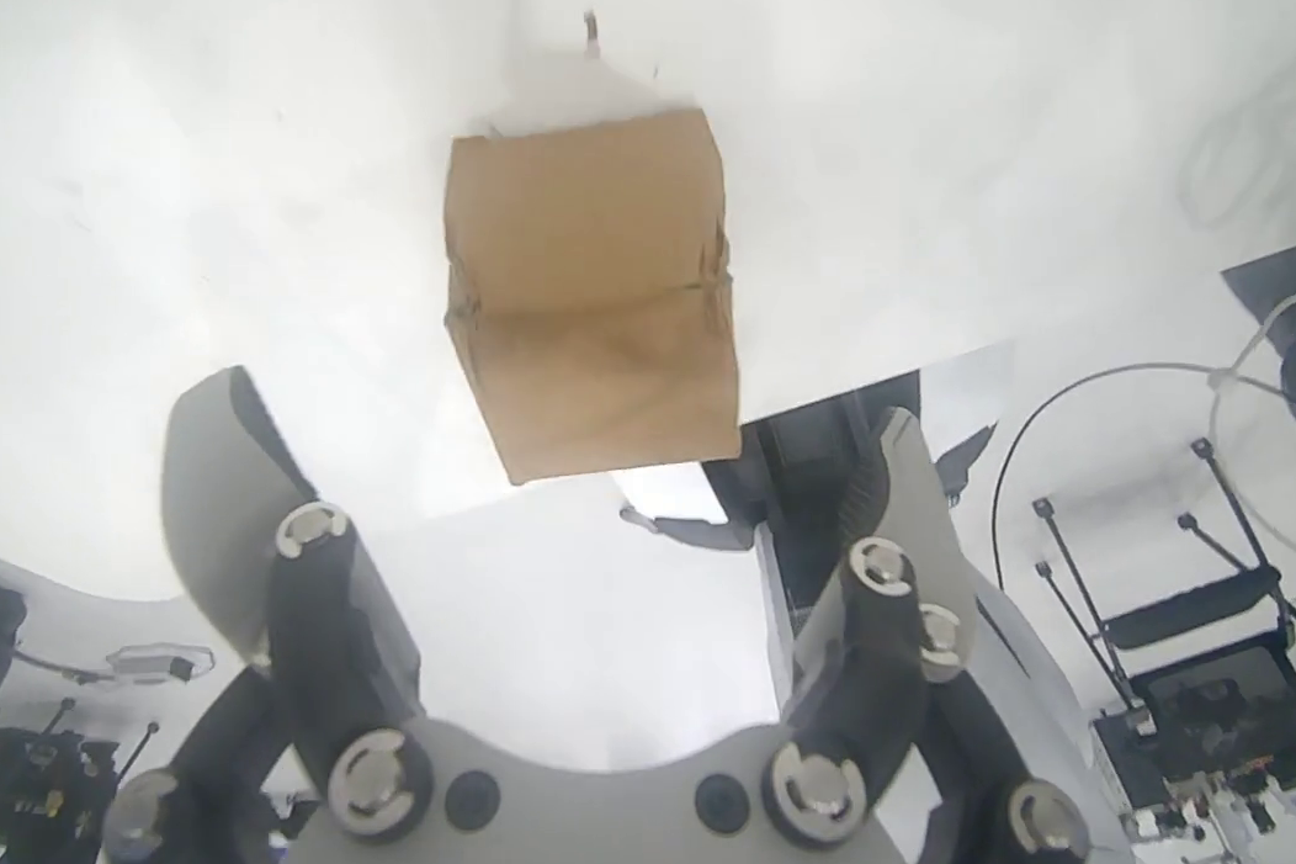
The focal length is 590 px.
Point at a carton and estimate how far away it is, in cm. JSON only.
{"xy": [591, 300], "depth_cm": 14.6}
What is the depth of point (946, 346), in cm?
28.7
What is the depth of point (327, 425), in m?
0.29
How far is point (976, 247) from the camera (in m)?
0.24
